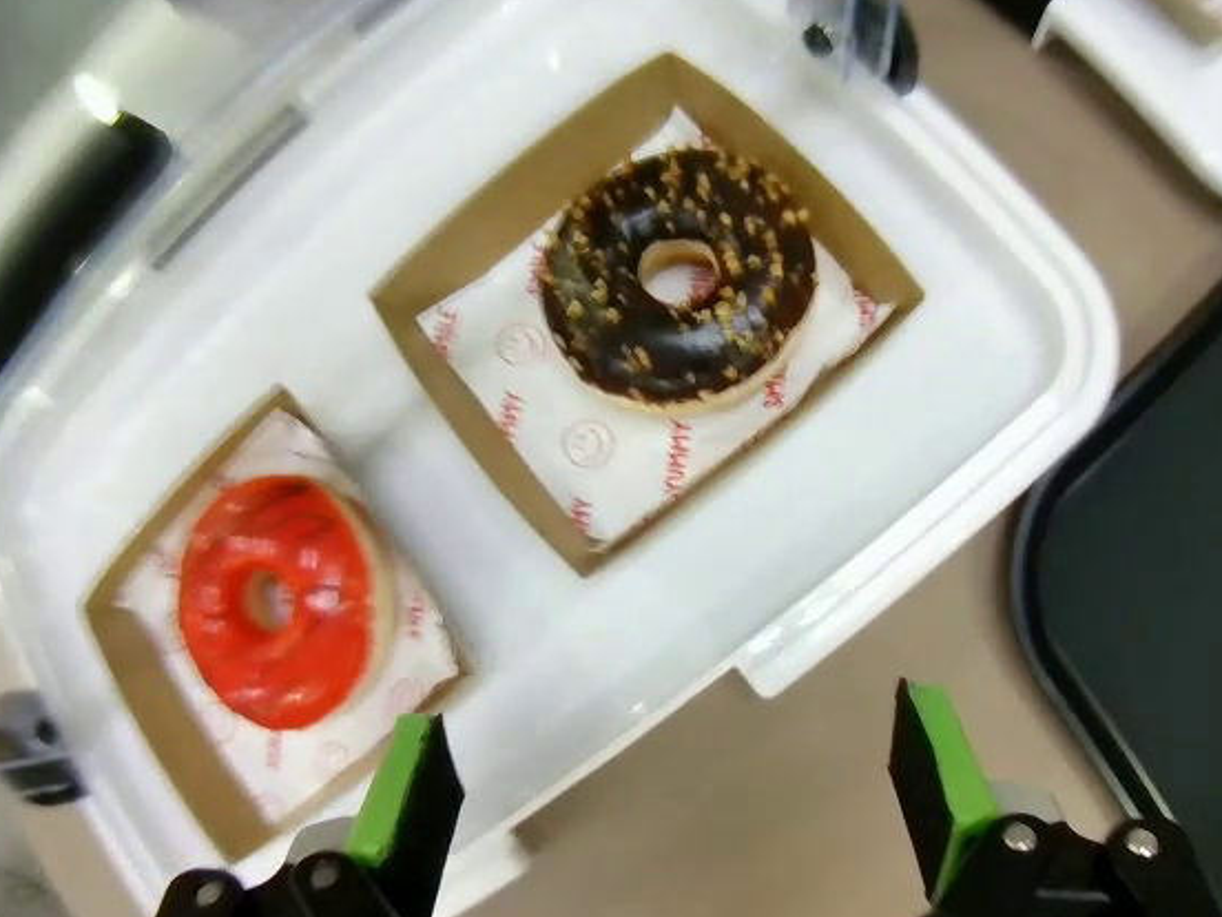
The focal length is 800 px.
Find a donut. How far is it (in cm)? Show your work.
Location: (691, 204)
Opposite edges: (543, 307), (813, 256)
Span in the image = √((813 − 543)² + (307 − 256)²) = 275 px
True span ≈ 9.0 cm
Distance from the camera = focal length × true span / span in the image = 800 × 9.0 / 275 = 26.2 cm
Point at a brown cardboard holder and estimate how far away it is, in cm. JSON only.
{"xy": [623, 116], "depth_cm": 27.2}
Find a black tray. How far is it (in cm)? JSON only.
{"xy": [1165, 543], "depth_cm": 24.6}
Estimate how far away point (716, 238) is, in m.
0.248
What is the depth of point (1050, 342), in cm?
24.6
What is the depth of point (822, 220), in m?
0.259
